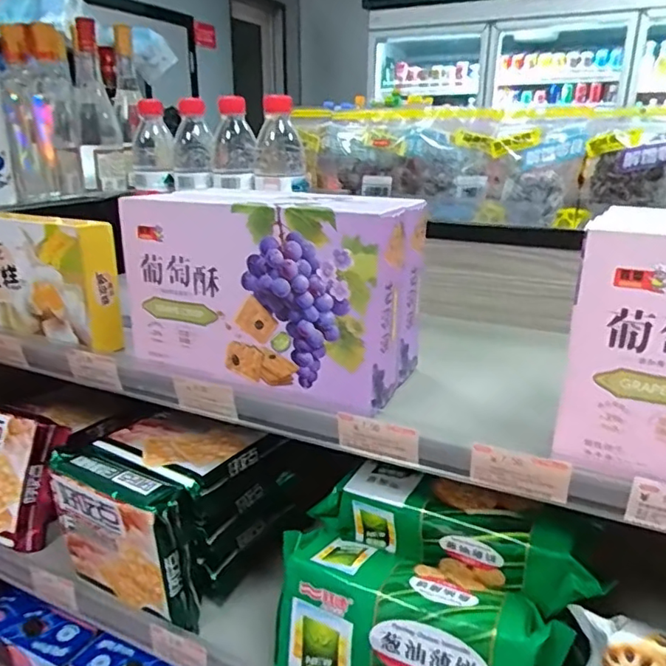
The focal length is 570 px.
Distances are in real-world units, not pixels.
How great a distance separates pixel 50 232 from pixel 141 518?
0.23 metres

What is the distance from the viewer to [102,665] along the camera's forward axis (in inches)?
21.84

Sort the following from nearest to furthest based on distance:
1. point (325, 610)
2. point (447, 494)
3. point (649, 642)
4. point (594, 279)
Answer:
point (594, 279)
point (649, 642)
point (325, 610)
point (447, 494)

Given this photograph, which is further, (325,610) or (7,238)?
(7,238)

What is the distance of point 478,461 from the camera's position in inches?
13.36

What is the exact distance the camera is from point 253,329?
39.0 cm

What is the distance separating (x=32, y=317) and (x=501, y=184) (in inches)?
23.34

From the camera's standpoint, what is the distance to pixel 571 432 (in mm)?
320

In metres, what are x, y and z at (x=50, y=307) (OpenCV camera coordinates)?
(-0.237, -0.021, 0.474)

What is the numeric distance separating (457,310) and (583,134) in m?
0.32

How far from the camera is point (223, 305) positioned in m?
0.40

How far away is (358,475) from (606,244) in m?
0.25

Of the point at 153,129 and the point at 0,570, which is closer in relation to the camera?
the point at 0,570

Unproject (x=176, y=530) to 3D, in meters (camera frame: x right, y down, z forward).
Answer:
(-0.120, 0.151, 0.433)

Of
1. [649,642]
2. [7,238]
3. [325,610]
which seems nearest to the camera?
[649,642]

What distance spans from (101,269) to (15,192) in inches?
18.72

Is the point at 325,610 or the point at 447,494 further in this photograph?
the point at 447,494

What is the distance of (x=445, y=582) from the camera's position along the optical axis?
36.9cm

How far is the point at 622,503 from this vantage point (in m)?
0.31

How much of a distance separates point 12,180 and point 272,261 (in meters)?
0.61

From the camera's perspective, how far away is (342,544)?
420 mm

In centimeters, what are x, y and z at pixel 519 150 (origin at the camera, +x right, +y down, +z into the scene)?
(24.1, -23.6, 73.2)

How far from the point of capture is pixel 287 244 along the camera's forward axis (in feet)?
1.20
